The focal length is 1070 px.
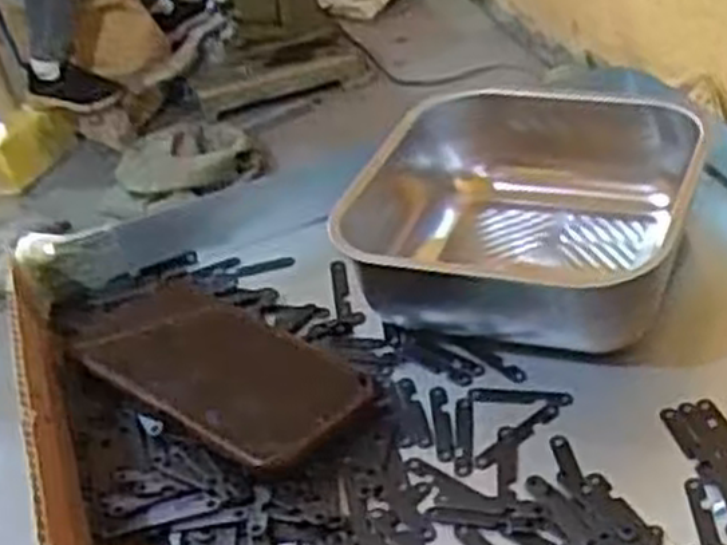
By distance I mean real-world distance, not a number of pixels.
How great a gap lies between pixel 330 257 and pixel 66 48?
81.08 inches

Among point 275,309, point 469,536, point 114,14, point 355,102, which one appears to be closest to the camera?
point 469,536

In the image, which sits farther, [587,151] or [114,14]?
[114,14]

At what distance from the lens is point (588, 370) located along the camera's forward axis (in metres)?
0.534

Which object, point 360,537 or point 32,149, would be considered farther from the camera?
point 32,149

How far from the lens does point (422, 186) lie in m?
0.657

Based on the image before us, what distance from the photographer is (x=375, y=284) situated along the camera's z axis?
1.826 feet

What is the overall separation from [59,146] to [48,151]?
2.7 cm

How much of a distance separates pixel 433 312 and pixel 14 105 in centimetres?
227.5

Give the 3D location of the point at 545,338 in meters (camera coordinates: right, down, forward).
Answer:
(0.091, 0.033, 0.527)

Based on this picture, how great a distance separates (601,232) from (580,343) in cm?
13.6

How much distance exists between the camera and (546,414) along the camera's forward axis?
0.505 meters

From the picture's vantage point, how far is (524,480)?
47.0 cm

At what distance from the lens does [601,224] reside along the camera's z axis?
0.632m

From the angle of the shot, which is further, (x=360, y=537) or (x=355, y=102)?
(x=355, y=102)

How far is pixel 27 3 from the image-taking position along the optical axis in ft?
8.298

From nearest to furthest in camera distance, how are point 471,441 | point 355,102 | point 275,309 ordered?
point 471,441, point 275,309, point 355,102

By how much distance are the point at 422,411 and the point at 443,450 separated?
0.033 m

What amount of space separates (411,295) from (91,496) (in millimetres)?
177

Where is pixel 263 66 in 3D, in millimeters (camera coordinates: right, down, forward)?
(-234, -500, 2742)

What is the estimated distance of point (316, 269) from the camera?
63.3 centimetres

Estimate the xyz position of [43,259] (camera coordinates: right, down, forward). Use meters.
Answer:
(-0.172, -0.006, 0.631)

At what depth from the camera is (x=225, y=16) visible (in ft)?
9.296
